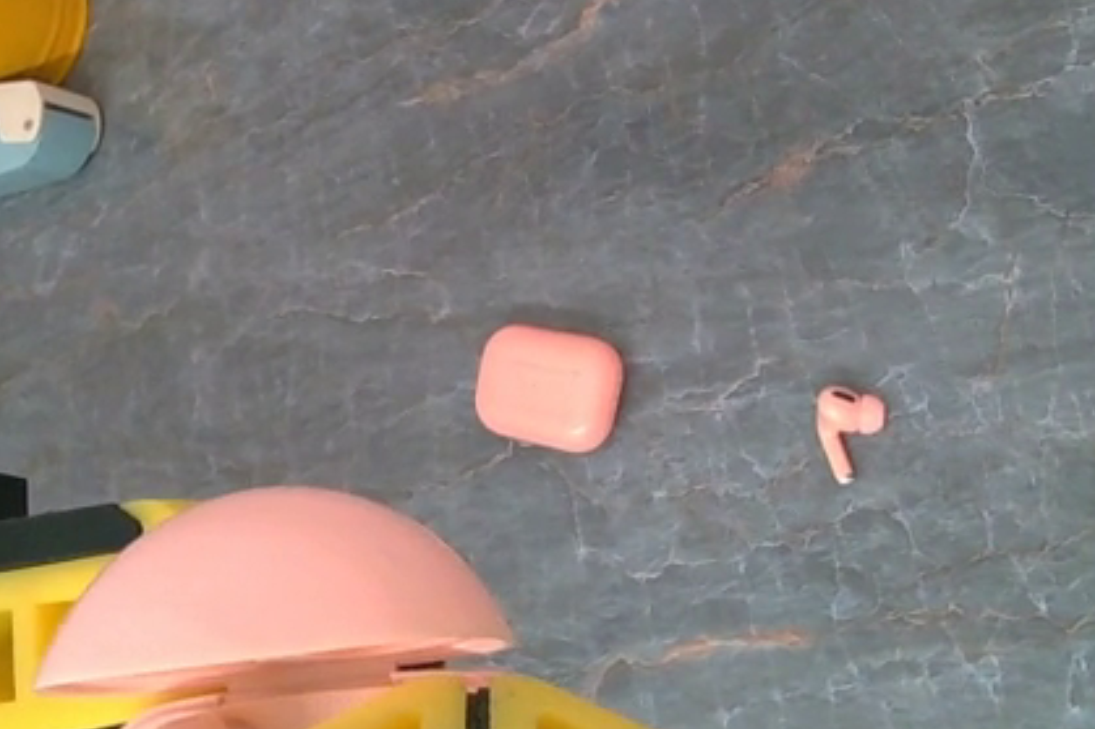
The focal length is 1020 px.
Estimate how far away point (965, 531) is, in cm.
32.9
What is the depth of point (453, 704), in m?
0.08
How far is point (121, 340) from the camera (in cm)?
55.6
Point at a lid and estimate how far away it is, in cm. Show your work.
Position in the image: (286, 589)
Edge pixels: (88, 591), (485, 586)
Size in pixels = sqrt((485 - 88)^2 + (591 - 586)^2) = 397 px
True size: about 3.8 cm
Distance from the camera = focal length * true size / size in pixels = 1020 * 3.8 / 397 = 9.8 cm
